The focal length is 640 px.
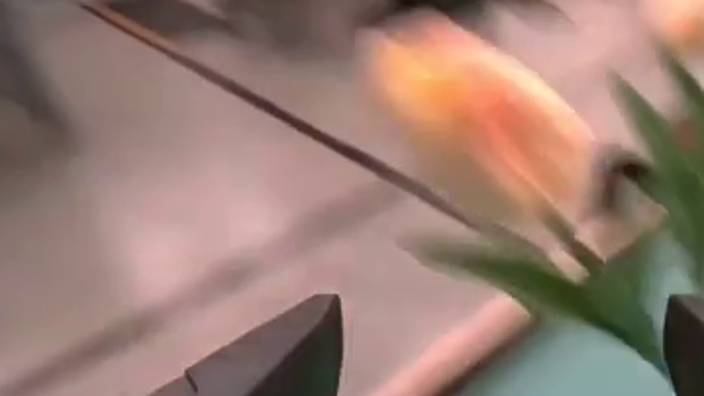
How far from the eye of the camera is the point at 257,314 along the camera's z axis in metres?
1.881

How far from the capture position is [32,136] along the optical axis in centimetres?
312.4

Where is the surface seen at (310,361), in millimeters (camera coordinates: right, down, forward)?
(-5, 22, 87)

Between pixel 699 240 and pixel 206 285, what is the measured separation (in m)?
1.887

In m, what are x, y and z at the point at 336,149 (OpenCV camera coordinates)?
(-0.052, -0.194, 2.634)

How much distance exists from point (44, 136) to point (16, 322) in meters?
1.309

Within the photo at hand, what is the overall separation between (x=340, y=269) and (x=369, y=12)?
2.465 metres

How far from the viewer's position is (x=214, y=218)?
7.685ft

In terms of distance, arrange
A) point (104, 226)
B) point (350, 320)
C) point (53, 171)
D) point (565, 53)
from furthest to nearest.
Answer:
point (565, 53), point (53, 171), point (104, 226), point (350, 320)

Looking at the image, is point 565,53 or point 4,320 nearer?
point 4,320

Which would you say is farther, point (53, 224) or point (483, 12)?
point (483, 12)

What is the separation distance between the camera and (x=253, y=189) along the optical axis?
8.110 ft

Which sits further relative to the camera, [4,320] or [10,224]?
[10,224]

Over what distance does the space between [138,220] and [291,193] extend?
544mm

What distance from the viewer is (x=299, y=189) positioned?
242.4cm

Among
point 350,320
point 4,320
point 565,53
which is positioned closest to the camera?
point 350,320

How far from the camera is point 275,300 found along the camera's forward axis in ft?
6.291

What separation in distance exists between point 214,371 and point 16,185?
2.987 meters

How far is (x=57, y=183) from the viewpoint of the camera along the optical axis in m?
2.722

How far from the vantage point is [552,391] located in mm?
443

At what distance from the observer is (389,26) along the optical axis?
12.424 ft

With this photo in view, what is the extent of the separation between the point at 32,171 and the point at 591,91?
243.7cm

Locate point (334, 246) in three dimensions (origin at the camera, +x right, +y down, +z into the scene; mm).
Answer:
(-48, 156, 2092)
